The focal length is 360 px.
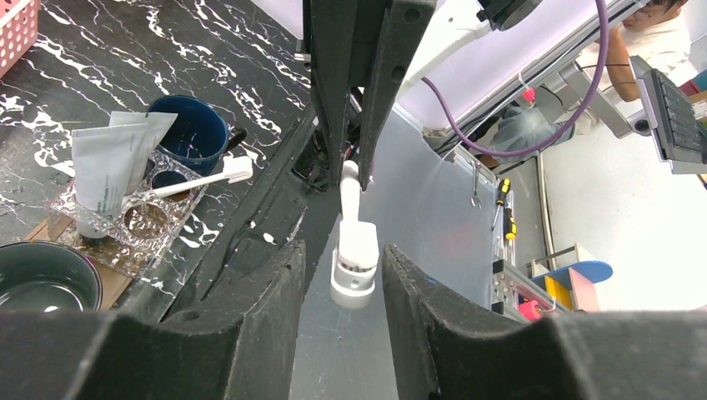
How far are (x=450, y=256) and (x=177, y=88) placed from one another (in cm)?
58.3

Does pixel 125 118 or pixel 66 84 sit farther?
pixel 66 84

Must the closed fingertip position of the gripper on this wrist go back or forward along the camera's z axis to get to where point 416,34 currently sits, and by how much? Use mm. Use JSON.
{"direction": "forward", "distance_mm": 36}

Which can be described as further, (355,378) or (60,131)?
(355,378)

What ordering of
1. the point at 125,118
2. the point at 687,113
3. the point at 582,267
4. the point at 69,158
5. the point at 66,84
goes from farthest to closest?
the point at 582,267 → the point at 687,113 → the point at 66,84 → the point at 69,158 → the point at 125,118

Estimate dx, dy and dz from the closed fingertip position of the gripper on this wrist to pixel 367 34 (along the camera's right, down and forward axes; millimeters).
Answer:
(13, -111, 48)

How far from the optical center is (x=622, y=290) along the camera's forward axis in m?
2.073

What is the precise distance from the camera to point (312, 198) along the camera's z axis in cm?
60.1

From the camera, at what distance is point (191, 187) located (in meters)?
0.366

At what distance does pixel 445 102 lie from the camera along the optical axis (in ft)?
2.806

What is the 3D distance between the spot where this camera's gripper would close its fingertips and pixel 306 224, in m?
0.423

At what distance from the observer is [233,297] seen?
85mm

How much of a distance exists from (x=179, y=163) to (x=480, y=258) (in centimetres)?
65.5

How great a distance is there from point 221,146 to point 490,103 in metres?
0.621

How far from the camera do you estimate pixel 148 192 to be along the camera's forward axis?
0.343 metres

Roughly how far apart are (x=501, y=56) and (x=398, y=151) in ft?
0.950

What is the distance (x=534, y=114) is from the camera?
1.440 meters

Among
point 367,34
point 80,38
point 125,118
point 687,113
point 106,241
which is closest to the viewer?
point 367,34

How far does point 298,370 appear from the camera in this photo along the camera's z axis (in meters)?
0.456

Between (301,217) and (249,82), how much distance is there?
0.269 meters

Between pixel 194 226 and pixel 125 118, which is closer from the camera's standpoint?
pixel 125 118

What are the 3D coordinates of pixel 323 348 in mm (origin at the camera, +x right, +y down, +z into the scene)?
(-31, 198, 490)

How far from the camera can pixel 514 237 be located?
35.78 inches

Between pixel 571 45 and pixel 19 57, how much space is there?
0.866 meters

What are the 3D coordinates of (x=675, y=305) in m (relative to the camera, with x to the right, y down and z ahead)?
(1.694, 0.525, 1.834)

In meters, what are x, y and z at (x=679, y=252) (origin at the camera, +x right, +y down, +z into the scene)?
(1.838, 0.273, 1.964)

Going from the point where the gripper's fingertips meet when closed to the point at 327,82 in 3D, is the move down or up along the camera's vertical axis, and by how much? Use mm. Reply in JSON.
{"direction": "up", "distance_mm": 85}
